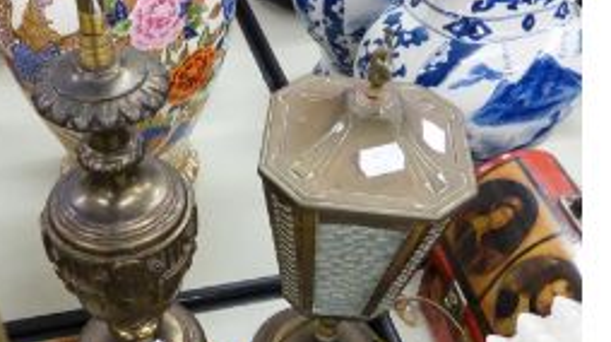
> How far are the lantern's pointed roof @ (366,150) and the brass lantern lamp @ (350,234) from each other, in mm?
57 mm
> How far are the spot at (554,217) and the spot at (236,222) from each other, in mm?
333 mm
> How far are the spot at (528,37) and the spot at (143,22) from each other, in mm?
338 mm
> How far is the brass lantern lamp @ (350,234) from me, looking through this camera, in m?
0.686 m
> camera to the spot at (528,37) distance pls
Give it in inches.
36.0 in
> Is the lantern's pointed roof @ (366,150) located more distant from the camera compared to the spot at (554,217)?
no
